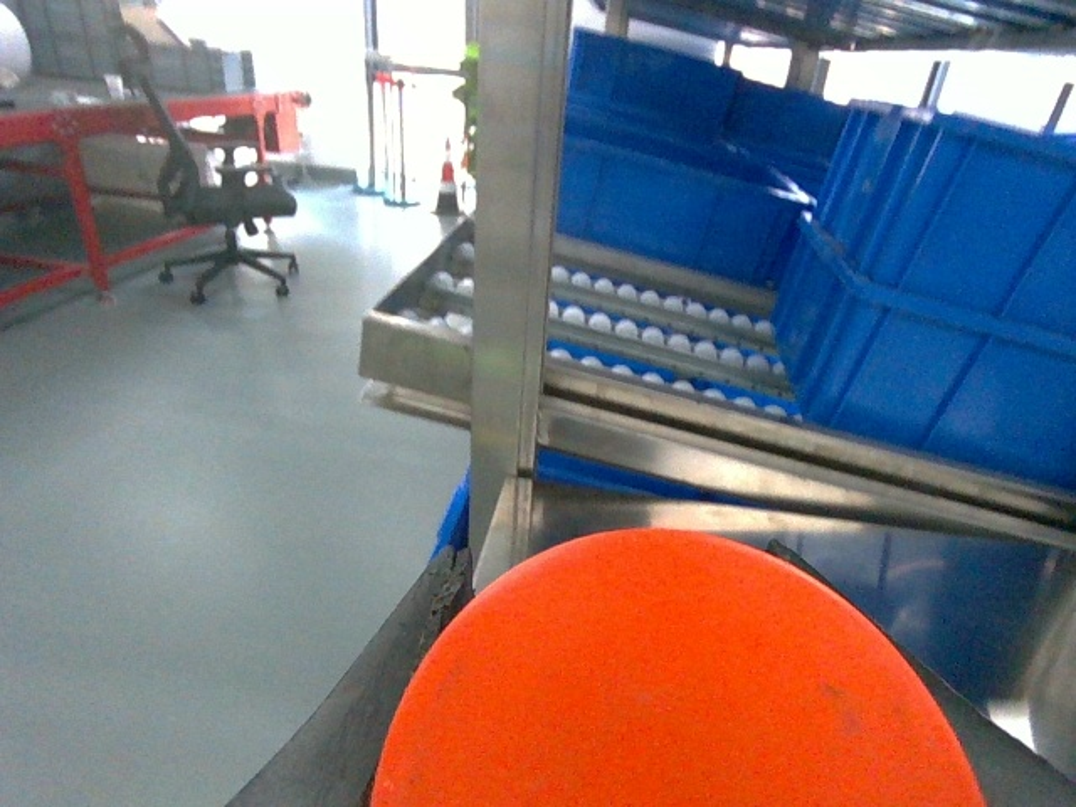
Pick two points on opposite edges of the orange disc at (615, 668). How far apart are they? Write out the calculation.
Actual size ≈ 4.8 cm
Opposite edges: (419, 668), (910, 668)
Size in pixels = 910 − 419 = 491 px
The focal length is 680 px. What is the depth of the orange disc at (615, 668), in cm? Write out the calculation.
Distance = focal length × actual size / size in pixels = 680 × 4.8 / 491 = 6.6 cm
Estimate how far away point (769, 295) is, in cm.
109.3
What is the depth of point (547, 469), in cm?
71.9
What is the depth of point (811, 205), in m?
1.058
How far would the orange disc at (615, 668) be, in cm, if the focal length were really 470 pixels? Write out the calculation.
Distance = focal length × actual size / size in pixels = 470 × 4.8 / 491 = 4.6 cm
